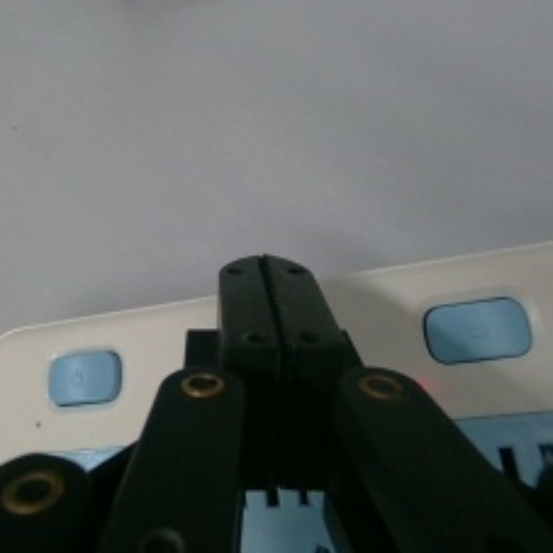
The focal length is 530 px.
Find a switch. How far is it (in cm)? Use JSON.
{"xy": [86, 371], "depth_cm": 12.4}
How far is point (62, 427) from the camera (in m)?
0.121
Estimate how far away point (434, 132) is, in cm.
14.5
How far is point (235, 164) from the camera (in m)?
0.162
